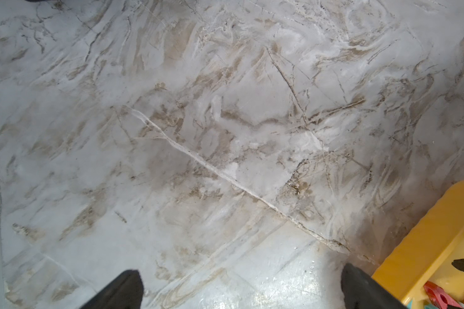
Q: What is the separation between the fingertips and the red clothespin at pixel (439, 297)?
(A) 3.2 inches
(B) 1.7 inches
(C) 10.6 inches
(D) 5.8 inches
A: (C) 10.6 inches
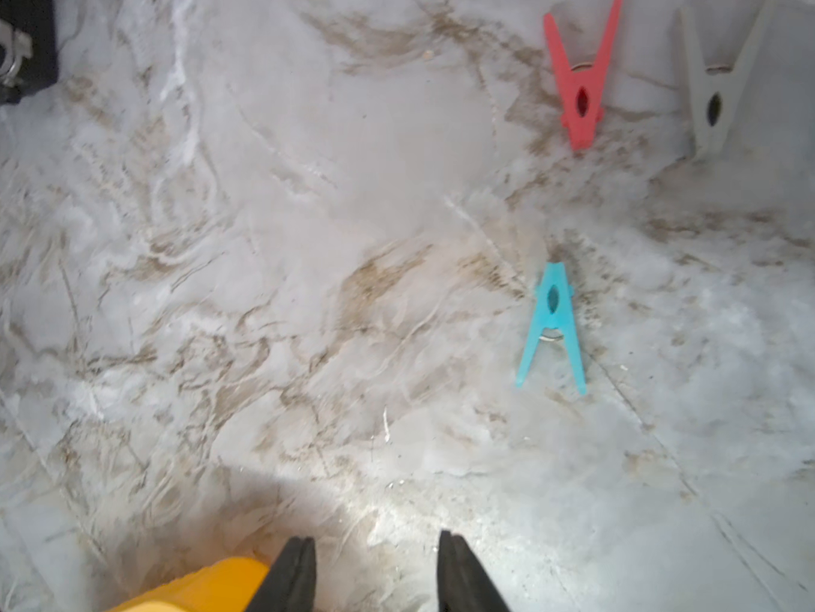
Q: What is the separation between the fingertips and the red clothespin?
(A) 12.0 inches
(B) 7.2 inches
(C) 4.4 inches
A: (B) 7.2 inches
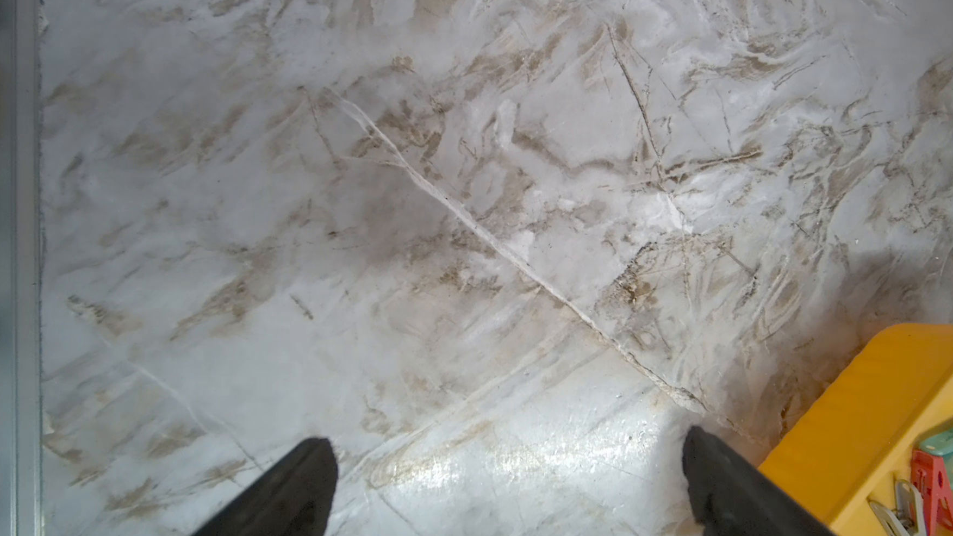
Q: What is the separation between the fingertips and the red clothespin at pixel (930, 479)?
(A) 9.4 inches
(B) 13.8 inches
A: (B) 13.8 inches
